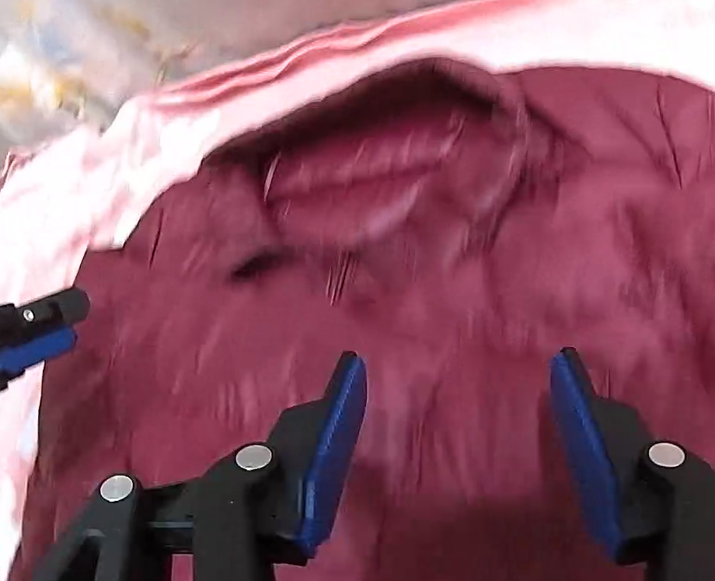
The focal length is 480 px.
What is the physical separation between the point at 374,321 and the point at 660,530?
6.94 inches

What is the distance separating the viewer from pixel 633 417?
83 millimetres

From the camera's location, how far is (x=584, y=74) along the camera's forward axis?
0.20m

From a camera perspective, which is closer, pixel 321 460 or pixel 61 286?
pixel 321 460

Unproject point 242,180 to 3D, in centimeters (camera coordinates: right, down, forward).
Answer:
(-8.2, -7.4, 32.4)

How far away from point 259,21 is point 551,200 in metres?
0.33

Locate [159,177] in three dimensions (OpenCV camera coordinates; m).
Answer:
(-0.209, -0.109, 0.460)

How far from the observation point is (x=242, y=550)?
0.06m

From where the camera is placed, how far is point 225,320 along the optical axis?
282 millimetres

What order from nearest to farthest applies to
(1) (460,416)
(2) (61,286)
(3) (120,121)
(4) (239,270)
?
(1) (460,416) < (4) (239,270) < (2) (61,286) < (3) (120,121)

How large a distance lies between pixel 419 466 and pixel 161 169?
0.42 metres

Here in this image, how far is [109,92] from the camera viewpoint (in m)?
0.53

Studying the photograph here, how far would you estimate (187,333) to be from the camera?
294 millimetres

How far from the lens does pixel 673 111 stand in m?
0.18

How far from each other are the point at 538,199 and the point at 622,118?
0.06m

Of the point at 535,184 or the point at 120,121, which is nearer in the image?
the point at 535,184

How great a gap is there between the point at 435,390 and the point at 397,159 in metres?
0.13

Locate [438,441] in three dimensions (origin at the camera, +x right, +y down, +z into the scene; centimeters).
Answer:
(2.9, 5.8, 17.8)

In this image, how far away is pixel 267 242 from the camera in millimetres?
295

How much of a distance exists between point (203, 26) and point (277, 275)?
0.29 meters

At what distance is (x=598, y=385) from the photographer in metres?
0.15

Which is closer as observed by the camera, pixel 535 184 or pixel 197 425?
pixel 535 184

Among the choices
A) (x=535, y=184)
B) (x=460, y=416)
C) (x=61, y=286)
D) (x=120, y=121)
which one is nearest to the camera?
(x=460, y=416)
